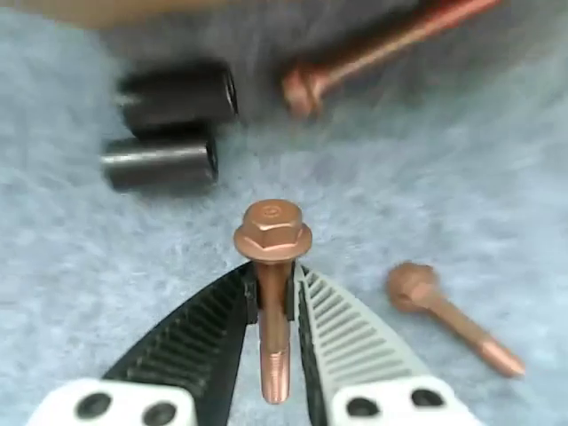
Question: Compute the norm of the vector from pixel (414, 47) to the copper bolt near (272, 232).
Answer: about 8 centimetres

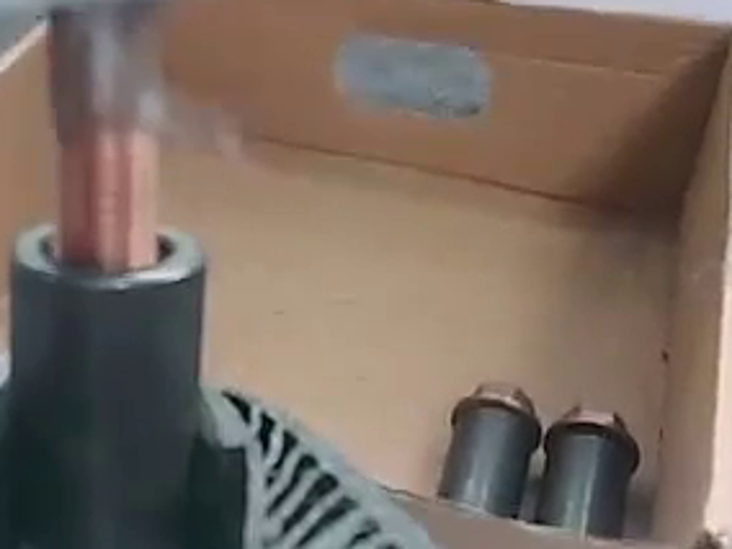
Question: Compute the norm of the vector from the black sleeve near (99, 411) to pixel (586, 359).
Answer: about 22 centimetres

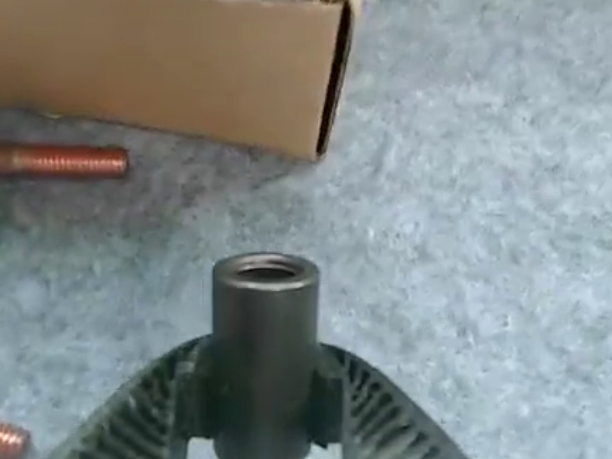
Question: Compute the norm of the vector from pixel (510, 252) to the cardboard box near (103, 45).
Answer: about 12 centimetres

